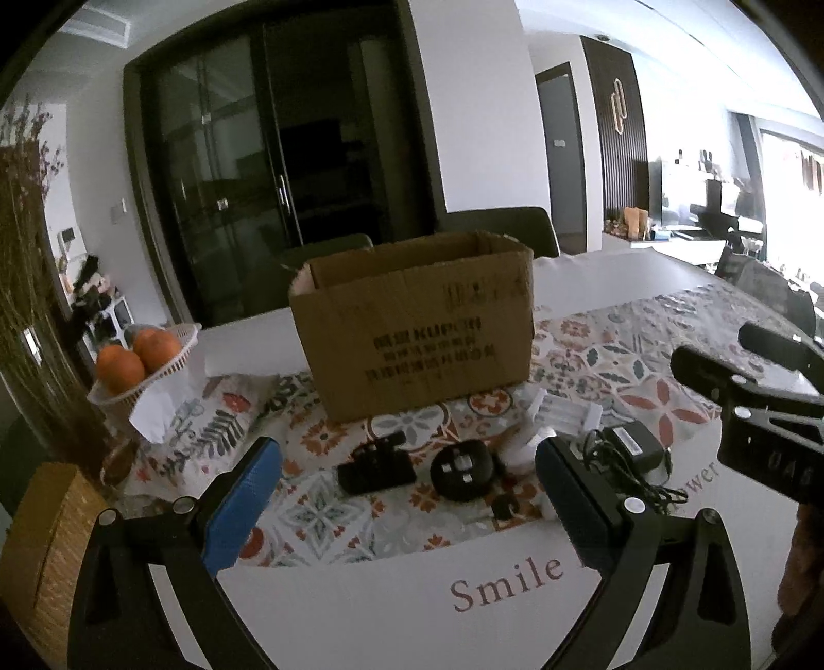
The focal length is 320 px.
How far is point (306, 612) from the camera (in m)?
0.162
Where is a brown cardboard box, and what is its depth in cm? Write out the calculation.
Location: (418, 322)
Endpoints: (302, 345), (532, 301)
Size in the image = sqrt((532 - 302)^2 + (345 - 301)^2) = 234 px
Physical size: about 22.1 cm
Distance from the camera = focal length * physical size / size in the image = 320 * 22.1 / 234 = 30.2 cm
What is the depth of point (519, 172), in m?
1.348
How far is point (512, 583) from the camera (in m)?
0.167
